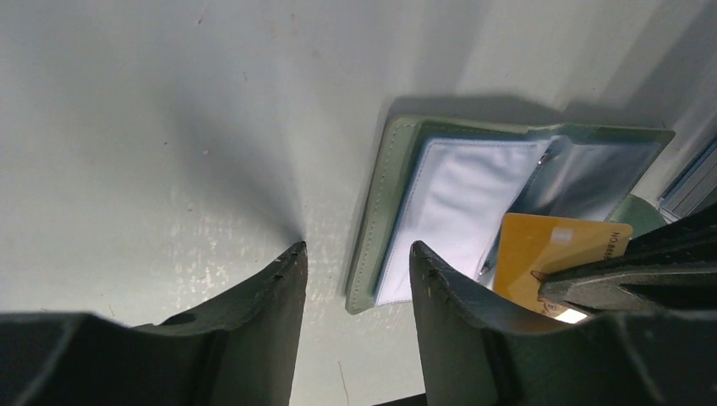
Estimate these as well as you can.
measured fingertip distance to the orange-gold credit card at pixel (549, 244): 10 cm.
